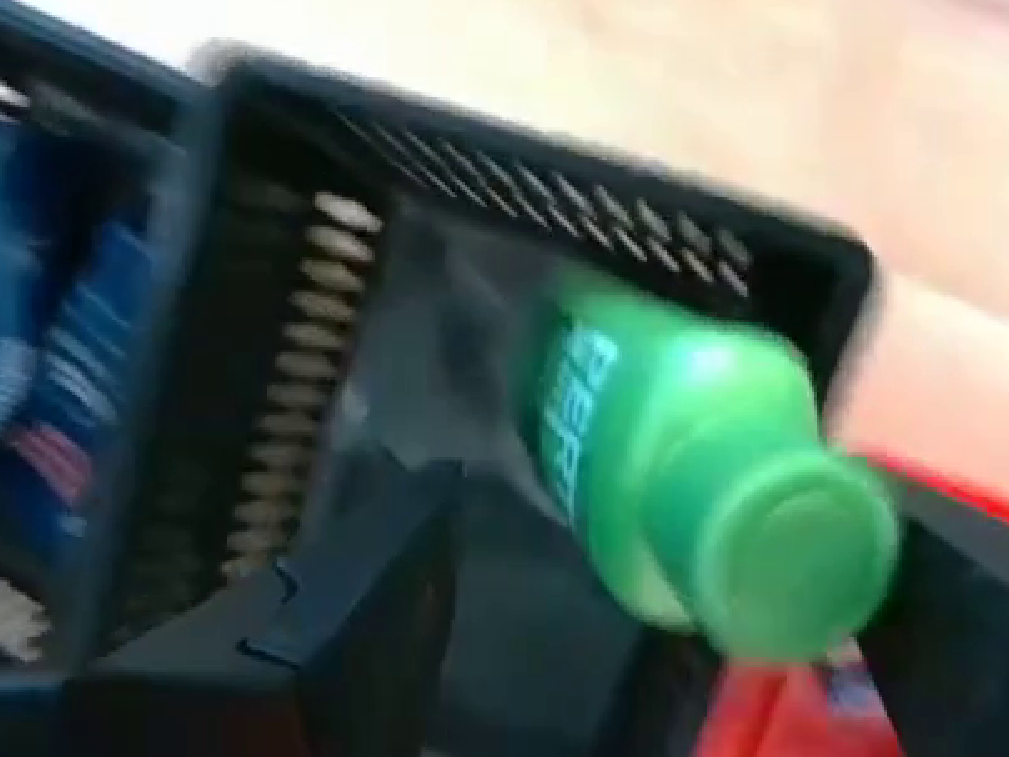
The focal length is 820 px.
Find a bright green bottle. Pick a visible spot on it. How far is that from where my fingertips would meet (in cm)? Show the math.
Where the fingertips would meet: pixel (664, 506), depth ≈ 10.9 cm
Bright green bottle: pixel (700, 480), depth ≈ 8.3 cm
Ahead = object depth - fingertip depth = 8.3 - 10.9 = -2.6 cm
Right of the fingertips ≈ 0.1 cm
Down from the fingertips ≈ -0.7 cm
Distance = sqrt(ahead^2 + right^2 + down^2) = sqrt((-2.6)^2 + 0.1^2 + (-0.7)^2) = 2.7 cm
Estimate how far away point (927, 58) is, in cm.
15.7
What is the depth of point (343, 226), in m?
0.17
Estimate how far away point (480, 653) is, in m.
0.19
